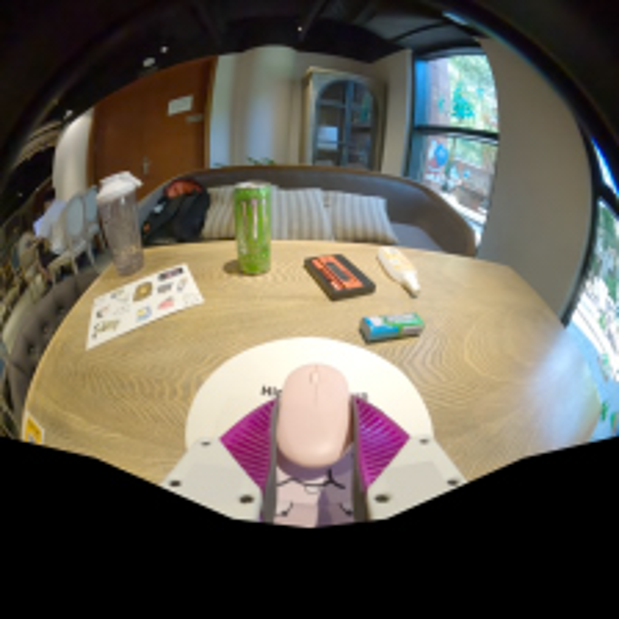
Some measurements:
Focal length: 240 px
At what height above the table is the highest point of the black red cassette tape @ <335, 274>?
0.016 m
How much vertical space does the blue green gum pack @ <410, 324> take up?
0.022 m
